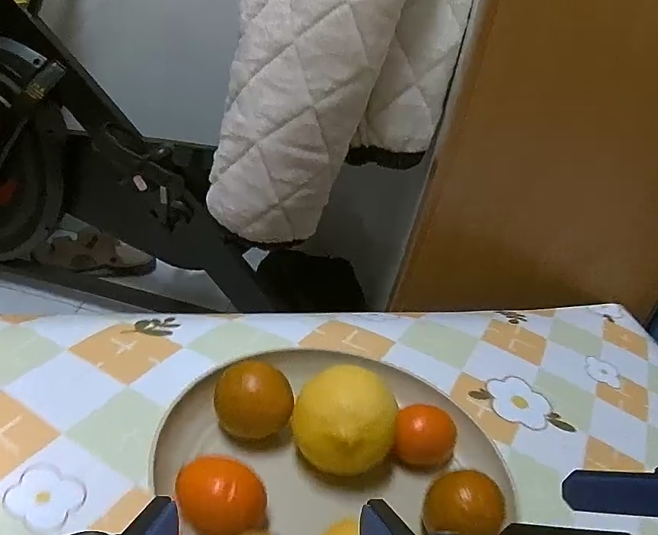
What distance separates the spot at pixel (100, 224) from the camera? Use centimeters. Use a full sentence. The spot at pixel (100, 224) is at a depth of 108.7 centimeters.
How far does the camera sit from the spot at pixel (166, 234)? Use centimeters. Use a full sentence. The spot at pixel (166, 234) lies at roughly 103.4 centimeters from the camera.
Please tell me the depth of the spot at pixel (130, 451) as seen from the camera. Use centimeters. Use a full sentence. Seen from the camera, the spot at pixel (130, 451) lies at a depth of 28.3 centimeters.
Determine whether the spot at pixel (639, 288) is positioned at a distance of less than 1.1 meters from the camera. Yes
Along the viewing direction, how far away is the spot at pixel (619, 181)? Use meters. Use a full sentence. In camera coordinates, the spot at pixel (619, 181) has a depth of 0.557 meters.
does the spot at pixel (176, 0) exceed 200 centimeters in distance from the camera No
